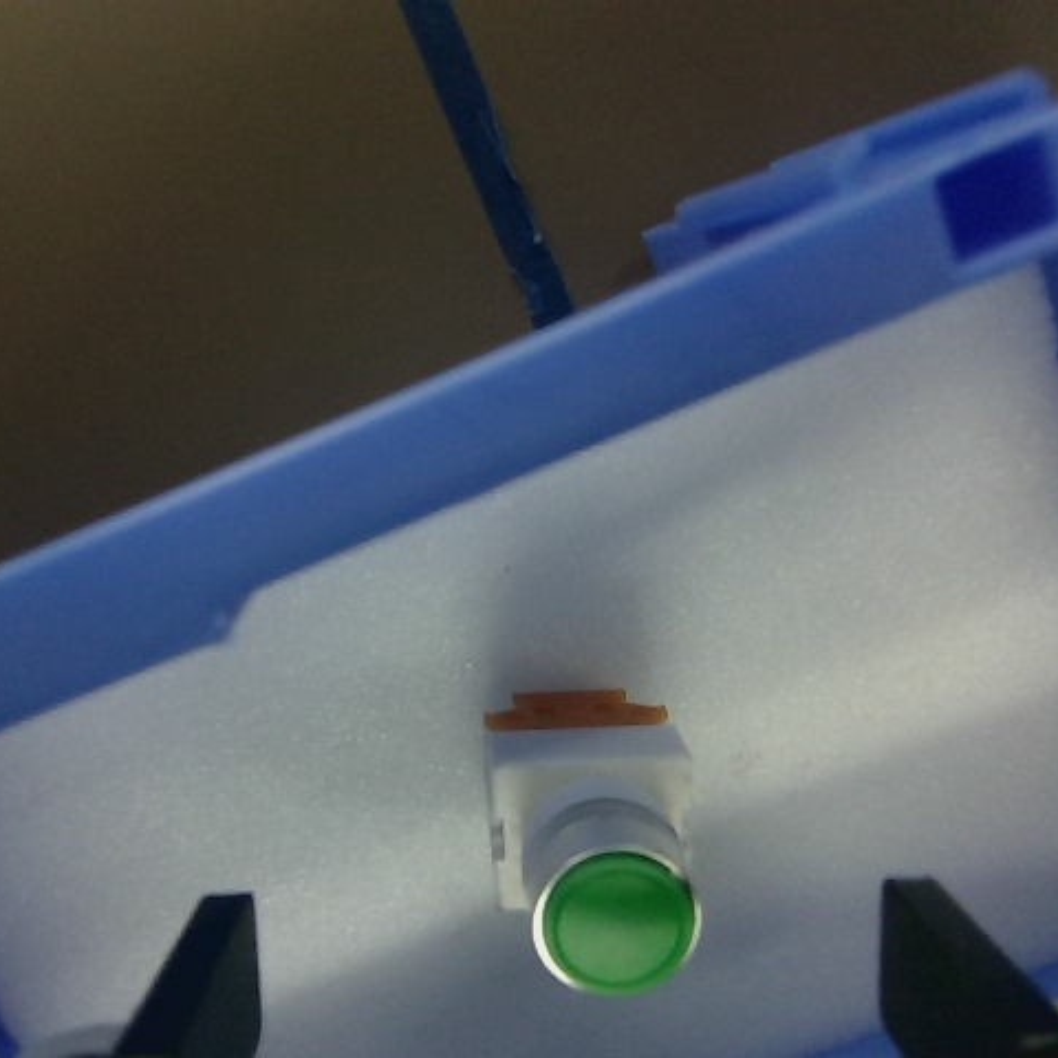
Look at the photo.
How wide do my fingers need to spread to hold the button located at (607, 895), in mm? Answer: 27 mm
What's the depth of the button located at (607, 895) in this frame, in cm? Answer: 17.4 cm
